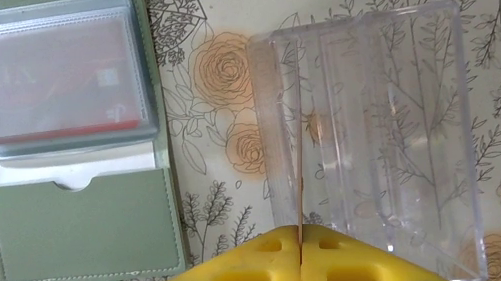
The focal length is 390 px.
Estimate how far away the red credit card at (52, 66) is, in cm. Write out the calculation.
True size ≈ 5.4 cm
Endpoints: (47, 27), (61, 136)
Size in the image = sqrt((61 - 47)^2 + (136 - 27)^2) = 110 px
Distance from the camera = focal length * true size / size in the image = 390 * 5.4 / 110 = 19.1 cm
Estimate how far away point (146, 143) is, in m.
0.202
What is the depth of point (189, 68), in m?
0.201
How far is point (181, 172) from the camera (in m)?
0.207
